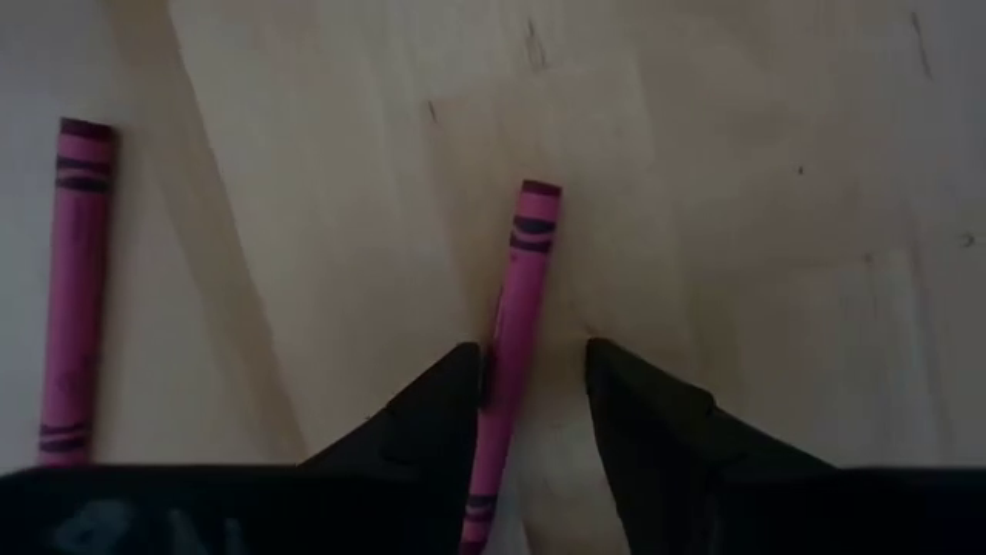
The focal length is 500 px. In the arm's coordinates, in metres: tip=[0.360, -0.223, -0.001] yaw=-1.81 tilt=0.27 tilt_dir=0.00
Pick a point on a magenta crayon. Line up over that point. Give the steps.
Magenta crayon: pixel (539, 202)
Spot straight below the gripper: (542, 369)
Gap right in the picture ≈ -0.001 m
Gap up in the picture ≈ 0.036 m
Picture right, in the arm's axes = (cos(yaw), sin(yaw)) = (cos(-1.81), sin(-1.81)) = (-0.237, -0.972)
Picture up, in the arm's axes = (-sin(yaw), cos(yaw)) = (0.972, -0.237)
Move = gap right * picture right + gap up * picture up = -0.001 * (-0.237, -0.972) + 0.036 * (0.972, -0.237) = (0.035, -0.008) m
New position = tip + move = (0.360, -0.223) + (0.035, -0.008) = (0.395, -0.231) m
Distance to move = sqrt(0.035^2 + (-0.008)^2) = 0.036 m
Lined up before moving (within 0.02 m)? 0.036 >= 0.02, so no
